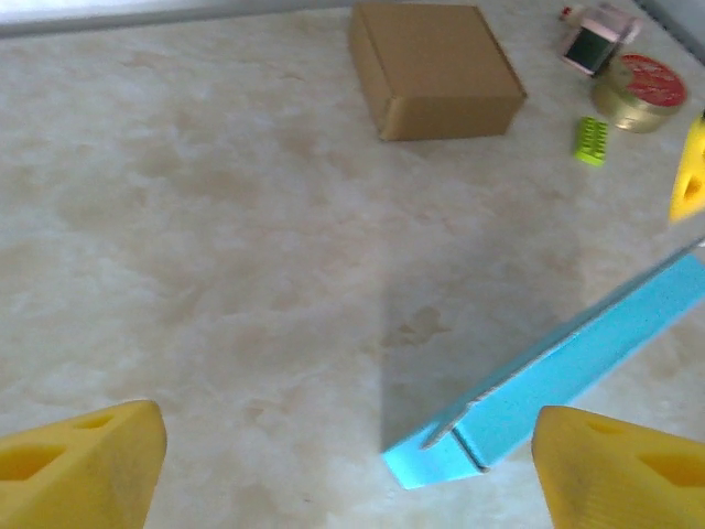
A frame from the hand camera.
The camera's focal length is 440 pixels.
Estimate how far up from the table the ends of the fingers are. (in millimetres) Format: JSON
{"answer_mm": 224}
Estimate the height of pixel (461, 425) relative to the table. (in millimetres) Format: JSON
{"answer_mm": 129}
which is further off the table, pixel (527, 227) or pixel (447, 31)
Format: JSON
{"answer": "pixel (447, 31)"}
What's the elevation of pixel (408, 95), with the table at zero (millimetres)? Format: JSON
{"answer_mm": 53}
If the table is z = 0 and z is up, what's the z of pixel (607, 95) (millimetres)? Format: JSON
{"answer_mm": 21}
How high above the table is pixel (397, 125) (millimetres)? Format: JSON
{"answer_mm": 22}
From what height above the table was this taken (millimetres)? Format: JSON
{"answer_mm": 322}
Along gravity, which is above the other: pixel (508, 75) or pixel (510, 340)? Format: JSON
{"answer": "pixel (508, 75)"}
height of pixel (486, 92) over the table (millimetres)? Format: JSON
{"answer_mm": 52}
